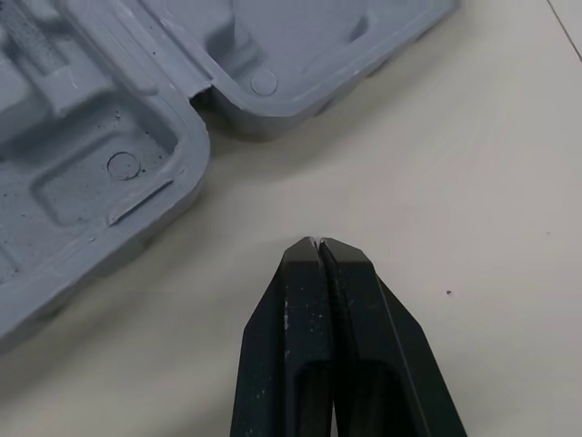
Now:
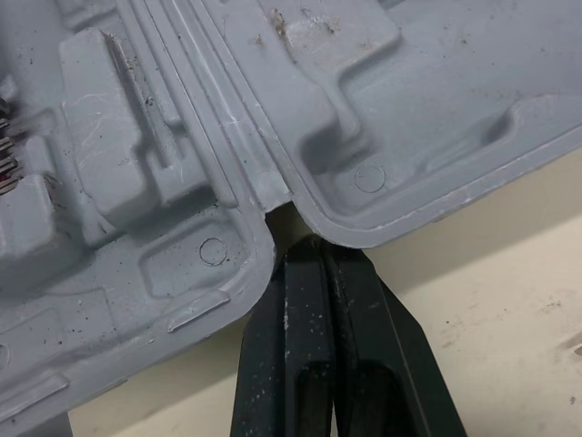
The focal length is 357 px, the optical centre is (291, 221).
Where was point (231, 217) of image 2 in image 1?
moved
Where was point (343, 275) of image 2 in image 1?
on the gripper
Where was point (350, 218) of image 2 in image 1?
moved
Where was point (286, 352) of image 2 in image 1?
on the gripper
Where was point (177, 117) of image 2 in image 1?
moved
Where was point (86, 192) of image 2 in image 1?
out of view
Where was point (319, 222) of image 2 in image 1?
moved
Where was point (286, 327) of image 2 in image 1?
on the gripper
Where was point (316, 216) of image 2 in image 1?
moved
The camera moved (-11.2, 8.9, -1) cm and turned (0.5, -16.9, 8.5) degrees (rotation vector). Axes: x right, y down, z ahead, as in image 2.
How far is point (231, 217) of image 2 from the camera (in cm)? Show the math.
Same point in image 1: it moved, so can't triangulate
Depth ≈ 8.0 cm
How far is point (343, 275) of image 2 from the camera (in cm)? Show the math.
Same point in image 1: it moves with the camera, so can't triangulate
Depth ≈ 7.5 cm
